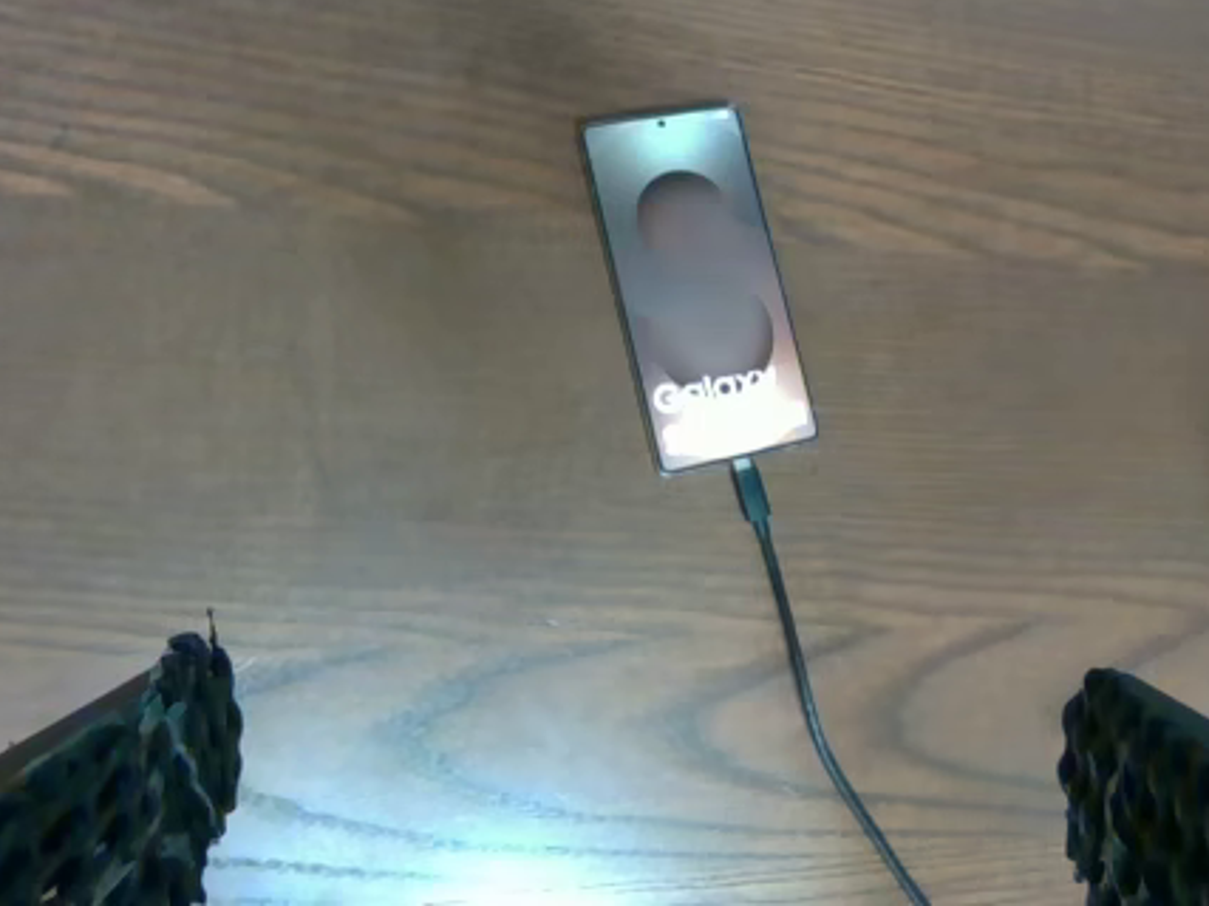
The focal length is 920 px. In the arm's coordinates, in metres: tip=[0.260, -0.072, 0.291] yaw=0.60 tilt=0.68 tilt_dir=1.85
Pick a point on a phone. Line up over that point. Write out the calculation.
Phone: pixel (689, 242)
Where the gripper would land: (479, 605)
Error right in the picture ≈ 0.085 m
Error up in the picture ≈ 0.162 m
Picture right, in the arm's axes = (cos(yaw), sin(yaw)) = (cos(0.60), sin(0.60)) = (0.825, 0.565)
Picture up, in the arm's axes = (-sin(yaw), cos(yaw)) = (-0.565, 0.825)
Move = error right · picture right + error up · picture up = 0.085 · (0.825, 0.565) + 0.162 · (-0.565, 0.825) = (-0.021, 0.182) m
Target = tip + move = (0.260, -0.072) + (-0.021, 0.182) = (0.239, 0.110) m
Length of the move = √((-0.021)² + 0.182²) = 0.183 m
Lined up before the move (within 0.02 m)? 0.183 ≥ 0.02, so no
